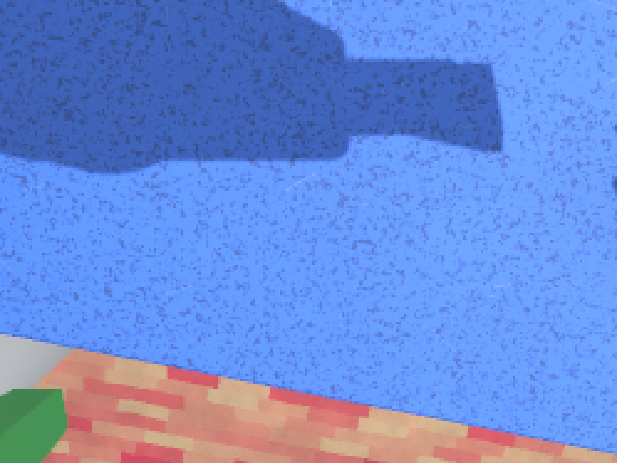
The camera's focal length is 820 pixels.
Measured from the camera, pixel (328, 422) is 45.7 inches away.
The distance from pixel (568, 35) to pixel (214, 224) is 4.9 inches.
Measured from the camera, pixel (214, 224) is 10.6 inches away.
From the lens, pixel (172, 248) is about 10.8 inches away.
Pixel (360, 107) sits 9.9 inches from the camera.
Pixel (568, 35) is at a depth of 9.2 inches.
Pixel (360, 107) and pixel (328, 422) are 37.8 inches apart.
